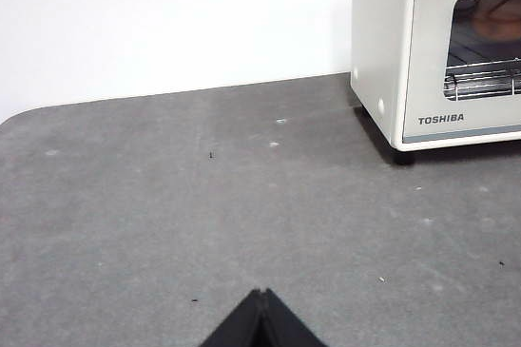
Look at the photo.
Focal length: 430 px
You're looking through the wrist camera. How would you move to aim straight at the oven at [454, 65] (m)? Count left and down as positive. (-0.162, -0.063)
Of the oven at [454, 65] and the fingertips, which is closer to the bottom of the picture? the fingertips
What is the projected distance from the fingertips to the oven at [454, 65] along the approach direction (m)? 0.282
